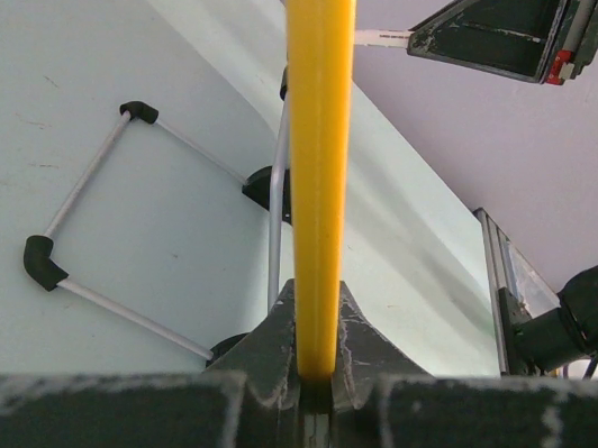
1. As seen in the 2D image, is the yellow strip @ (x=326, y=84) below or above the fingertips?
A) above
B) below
A
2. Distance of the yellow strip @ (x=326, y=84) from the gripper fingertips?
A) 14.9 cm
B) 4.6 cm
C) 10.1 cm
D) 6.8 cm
C
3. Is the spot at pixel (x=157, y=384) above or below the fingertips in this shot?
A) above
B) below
B
